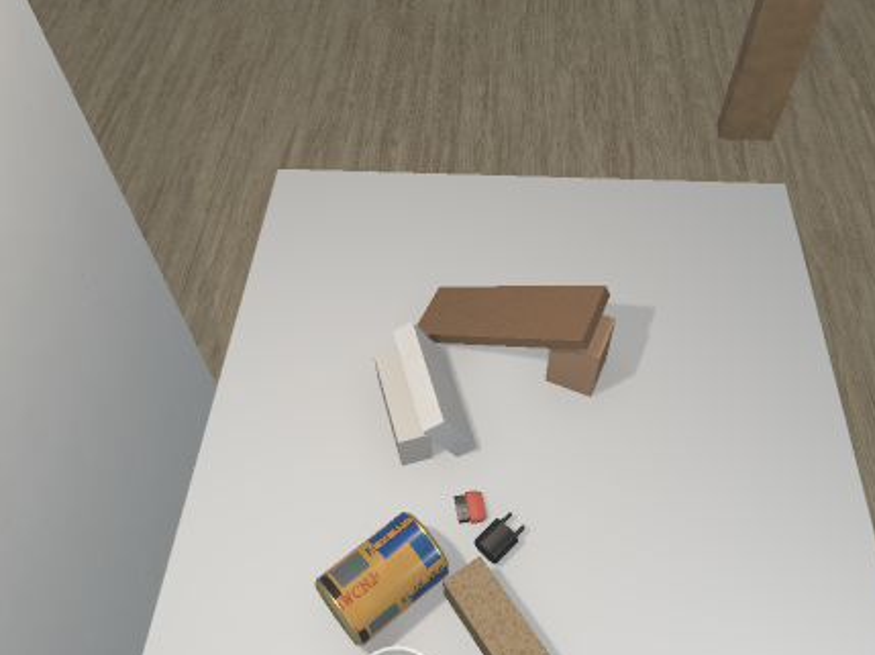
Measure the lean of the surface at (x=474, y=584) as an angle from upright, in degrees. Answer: roughly 90°
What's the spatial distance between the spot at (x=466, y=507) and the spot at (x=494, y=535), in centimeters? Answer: roughly 4.8 cm
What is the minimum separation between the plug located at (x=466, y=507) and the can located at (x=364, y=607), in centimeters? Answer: roughly 4.3 cm
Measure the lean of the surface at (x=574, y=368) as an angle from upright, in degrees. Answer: roughly 0°
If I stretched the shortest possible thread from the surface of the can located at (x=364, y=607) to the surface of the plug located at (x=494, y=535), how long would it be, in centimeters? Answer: roughly 4.0 cm
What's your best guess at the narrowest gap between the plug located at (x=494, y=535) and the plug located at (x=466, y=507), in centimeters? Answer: roughly 1.1 cm
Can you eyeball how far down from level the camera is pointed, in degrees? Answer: roughly 55°
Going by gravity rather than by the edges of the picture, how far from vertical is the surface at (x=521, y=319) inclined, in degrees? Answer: roughly 63°
